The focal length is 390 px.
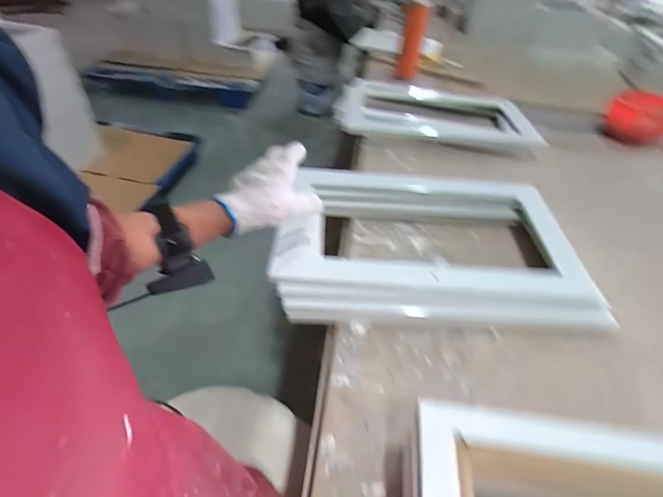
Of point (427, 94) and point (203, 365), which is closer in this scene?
point (427, 94)

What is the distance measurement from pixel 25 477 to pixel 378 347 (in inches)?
15.03

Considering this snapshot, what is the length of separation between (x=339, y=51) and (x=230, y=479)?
2.217 metres

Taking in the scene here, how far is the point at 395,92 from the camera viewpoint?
3.306 ft

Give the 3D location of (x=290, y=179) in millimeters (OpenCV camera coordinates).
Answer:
(-51, -86, 483)

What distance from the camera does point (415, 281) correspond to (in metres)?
0.492

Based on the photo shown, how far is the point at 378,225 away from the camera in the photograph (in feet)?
2.120

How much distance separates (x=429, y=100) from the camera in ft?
3.384

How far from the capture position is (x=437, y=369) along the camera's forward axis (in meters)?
0.462

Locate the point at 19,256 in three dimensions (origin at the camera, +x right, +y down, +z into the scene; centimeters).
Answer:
(-12.5, 0.3, 15.6)

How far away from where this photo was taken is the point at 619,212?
2.386ft

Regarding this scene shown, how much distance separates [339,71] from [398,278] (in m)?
1.993

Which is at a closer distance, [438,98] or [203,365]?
[438,98]

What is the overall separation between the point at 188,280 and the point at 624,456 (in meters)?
0.442

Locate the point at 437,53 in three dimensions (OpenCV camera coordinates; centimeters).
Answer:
(38.4, -70.5, 141.0)

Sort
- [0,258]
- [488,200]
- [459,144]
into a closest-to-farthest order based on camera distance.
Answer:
[0,258] < [488,200] < [459,144]

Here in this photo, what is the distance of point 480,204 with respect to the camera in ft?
2.154

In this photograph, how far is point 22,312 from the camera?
0.151 metres

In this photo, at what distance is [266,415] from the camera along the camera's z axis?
566 mm

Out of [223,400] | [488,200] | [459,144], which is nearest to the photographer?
[223,400]

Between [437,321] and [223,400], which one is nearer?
[437,321]

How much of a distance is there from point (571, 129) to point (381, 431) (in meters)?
1.009

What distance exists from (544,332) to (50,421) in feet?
1.739
